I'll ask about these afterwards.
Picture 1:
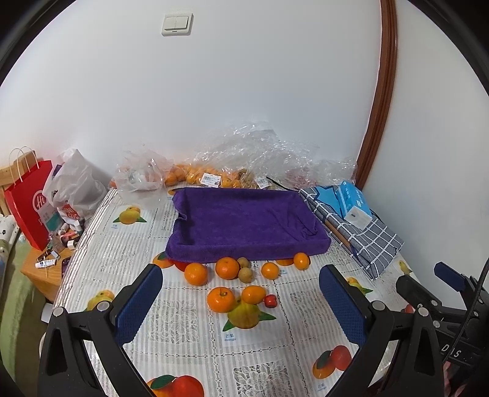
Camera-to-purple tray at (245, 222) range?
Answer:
17.8 in
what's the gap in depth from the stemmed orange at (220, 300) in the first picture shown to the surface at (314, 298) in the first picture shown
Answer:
2.2 in
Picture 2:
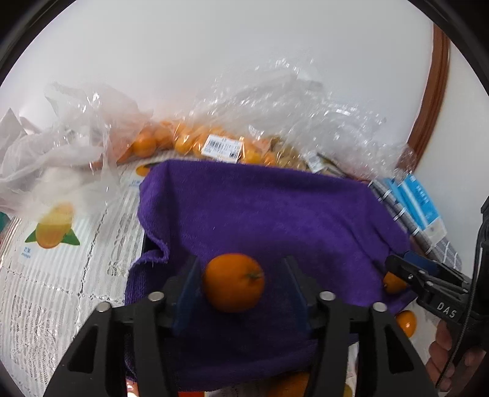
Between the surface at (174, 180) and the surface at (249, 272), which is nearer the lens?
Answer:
The surface at (249, 272)
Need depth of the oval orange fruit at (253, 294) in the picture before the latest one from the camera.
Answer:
11.1 in
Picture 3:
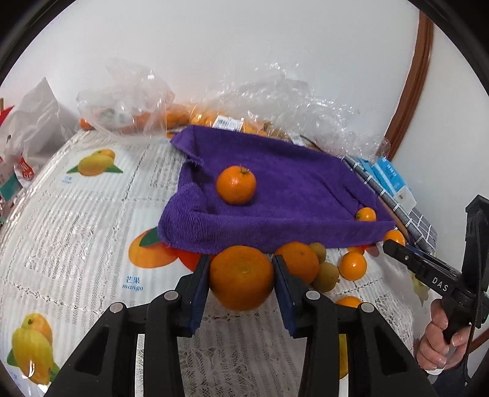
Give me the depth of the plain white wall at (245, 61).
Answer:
13.6 in
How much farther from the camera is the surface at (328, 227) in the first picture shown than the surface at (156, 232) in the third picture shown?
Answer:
11.9 in
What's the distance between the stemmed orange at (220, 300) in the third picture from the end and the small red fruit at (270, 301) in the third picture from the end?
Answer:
3.2 in
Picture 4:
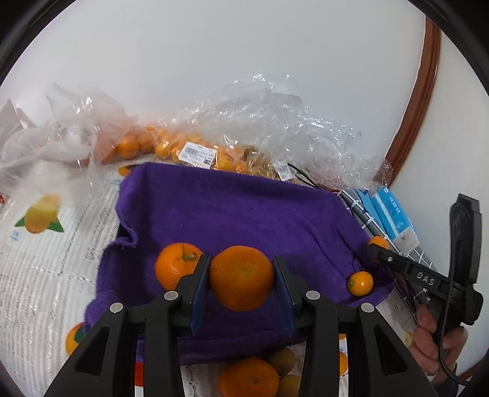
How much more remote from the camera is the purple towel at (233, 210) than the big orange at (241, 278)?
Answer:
5.9 in
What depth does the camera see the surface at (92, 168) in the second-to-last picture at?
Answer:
7.3 in
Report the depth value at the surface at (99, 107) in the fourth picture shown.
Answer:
5.7 in
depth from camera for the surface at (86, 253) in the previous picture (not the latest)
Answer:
4.6 in
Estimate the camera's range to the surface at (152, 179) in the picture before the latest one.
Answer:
8.2 in
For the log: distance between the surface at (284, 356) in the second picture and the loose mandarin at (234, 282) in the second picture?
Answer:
2.2 in
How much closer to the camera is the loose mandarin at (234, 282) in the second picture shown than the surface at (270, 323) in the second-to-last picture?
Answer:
0.9 in
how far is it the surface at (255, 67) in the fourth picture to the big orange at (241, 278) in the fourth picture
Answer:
15.5 in
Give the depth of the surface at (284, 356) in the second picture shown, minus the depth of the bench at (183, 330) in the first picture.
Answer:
-5.8 in
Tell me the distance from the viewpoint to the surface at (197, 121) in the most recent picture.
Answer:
12.7 in
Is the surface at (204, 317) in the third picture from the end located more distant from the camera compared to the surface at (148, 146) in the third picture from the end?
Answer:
No
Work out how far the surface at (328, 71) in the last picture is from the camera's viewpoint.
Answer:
12.7 in
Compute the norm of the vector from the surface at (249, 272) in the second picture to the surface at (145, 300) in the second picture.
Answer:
2.4 in
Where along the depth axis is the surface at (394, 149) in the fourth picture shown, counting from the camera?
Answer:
19.1 in
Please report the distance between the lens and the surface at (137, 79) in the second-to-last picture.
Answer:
6.9 in
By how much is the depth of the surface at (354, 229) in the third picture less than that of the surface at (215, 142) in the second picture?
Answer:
3.1 in
